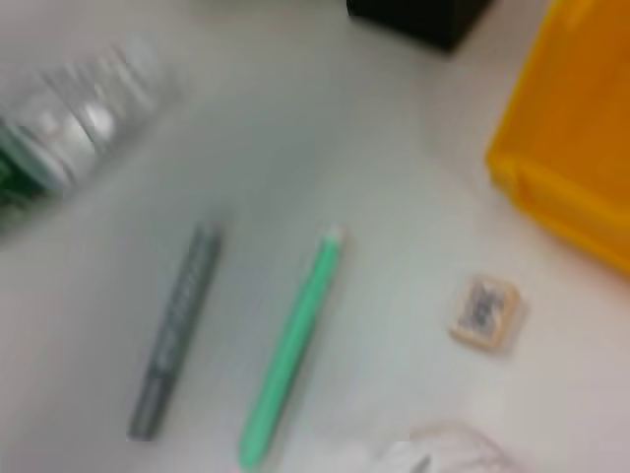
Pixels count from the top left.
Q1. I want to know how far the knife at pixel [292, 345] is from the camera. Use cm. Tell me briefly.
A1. Estimated at 29.1cm.

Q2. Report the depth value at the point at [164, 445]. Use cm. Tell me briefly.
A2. Looks like 29.6cm.

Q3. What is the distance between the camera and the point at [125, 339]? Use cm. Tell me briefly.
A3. Looks like 32.0cm.

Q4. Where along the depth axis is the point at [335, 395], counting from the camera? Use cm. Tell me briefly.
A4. Depth: 28.7cm.

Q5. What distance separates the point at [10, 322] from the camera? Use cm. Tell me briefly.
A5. Around 33.9cm.

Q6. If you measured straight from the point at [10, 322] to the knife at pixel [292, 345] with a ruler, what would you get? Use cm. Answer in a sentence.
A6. My estimate is 16.8cm.

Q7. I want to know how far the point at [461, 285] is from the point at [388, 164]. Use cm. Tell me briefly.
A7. Roughly 7.9cm in a straight line.

